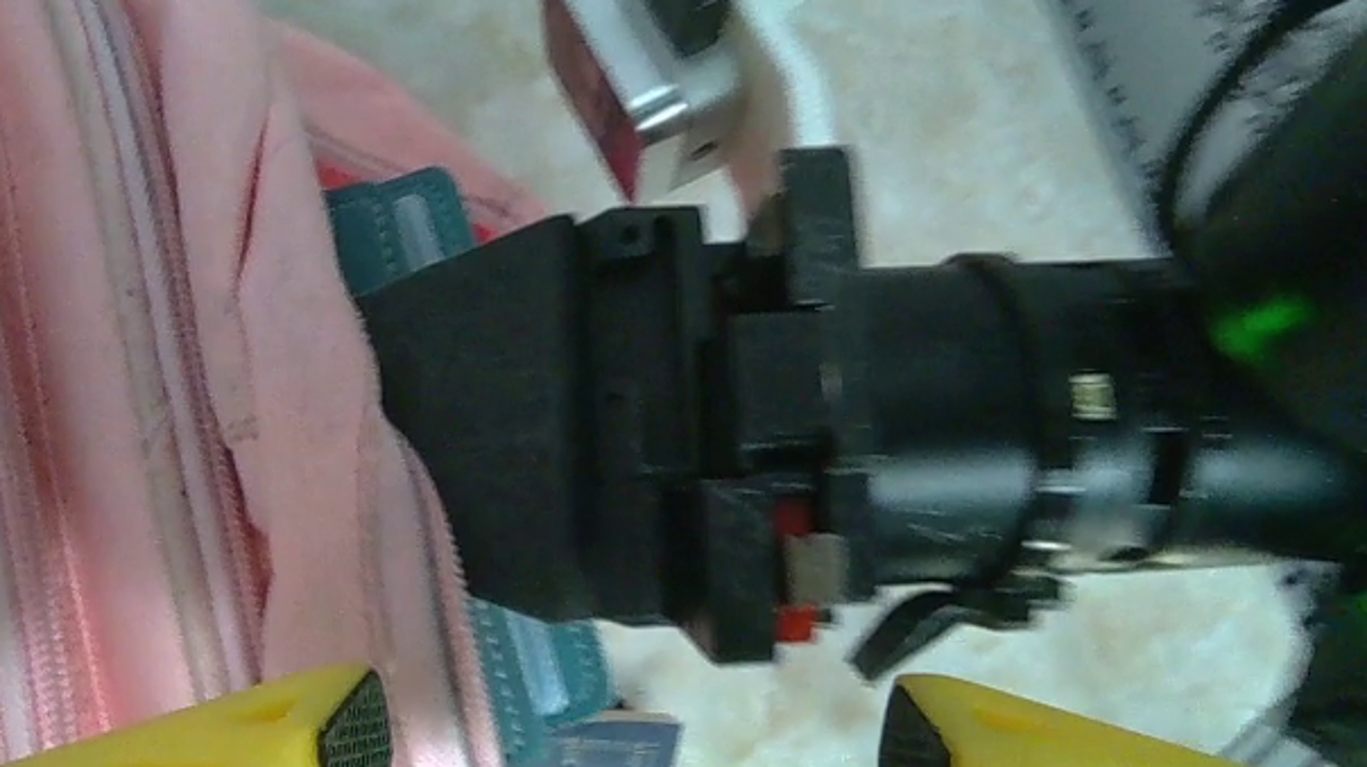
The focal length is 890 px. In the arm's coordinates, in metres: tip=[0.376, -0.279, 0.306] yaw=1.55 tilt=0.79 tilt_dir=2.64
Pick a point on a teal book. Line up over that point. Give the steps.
Teal book: pixel (408, 229)
Where the gripper would land: (485, 672)
Gap right in the image ≈ -0.015 m
Gap up in the image ≈ 0.077 m
Image right, in the arm's axes = (cos(yaw), sin(yaw)) = (cos(1.55), sin(1.55)) = (0.021, 1.000)
Image up, in the arm's axes = (-sin(yaw), cos(yaw)) = (-1.000, 0.021)
Move = gap right * image right + gap up * image up = -0.015 * (0.021, 1.000) + 0.077 * (-1.000, 0.021) = (-0.077, -0.013) m
Target = tip + move = (0.376, -0.279) + (-0.077, -0.013) = (0.299, -0.292) m
Distance to move = sqrt((-0.077)^2 + (-0.013)^2) = 0.078 m
Lined up already (within 0.02 m)? 0.078 >= 0.02, so no
